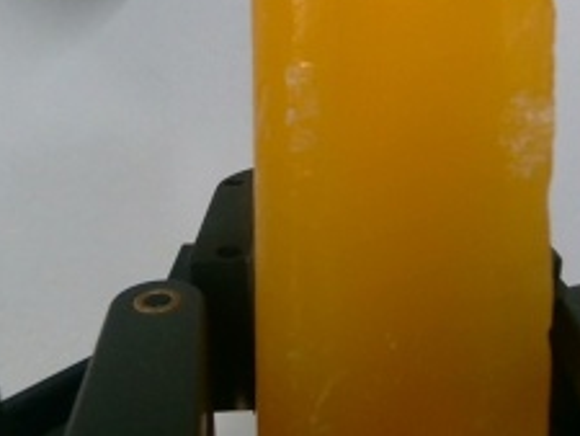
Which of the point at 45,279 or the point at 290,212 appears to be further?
the point at 45,279

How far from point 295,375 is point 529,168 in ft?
0.128

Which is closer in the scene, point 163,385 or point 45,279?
point 163,385

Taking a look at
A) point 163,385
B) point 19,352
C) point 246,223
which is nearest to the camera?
point 163,385

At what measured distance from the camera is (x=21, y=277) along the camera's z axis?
187 millimetres

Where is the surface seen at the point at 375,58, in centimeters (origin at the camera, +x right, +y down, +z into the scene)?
(1.0, -1.9, 6.7)

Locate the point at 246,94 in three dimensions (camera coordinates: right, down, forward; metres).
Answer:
(-0.015, -0.043, 0.195)

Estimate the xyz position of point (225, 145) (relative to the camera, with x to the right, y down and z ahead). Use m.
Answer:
(-0.022, -0.025, 0.193)

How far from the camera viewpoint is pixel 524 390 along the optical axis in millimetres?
69

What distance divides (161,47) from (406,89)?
147mm

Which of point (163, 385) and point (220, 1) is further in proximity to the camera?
point (220, 1)

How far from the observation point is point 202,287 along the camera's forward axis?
0.084 meters

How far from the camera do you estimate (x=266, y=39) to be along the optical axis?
70 mm

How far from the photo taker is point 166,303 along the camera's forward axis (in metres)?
0.080

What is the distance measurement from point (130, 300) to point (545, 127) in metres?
0.059

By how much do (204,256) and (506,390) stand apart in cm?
4.6

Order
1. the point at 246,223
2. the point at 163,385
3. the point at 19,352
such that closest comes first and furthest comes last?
1. the point at 163,385
2. the point at 246,223
3. the point at 19,352

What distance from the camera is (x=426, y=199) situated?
68 mm

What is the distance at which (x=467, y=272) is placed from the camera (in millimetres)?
68

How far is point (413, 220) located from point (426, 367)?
0.018 metres

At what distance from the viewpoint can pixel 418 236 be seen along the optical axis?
0.223 ft

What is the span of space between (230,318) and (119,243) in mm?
114

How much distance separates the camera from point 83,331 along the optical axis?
0.186 metres
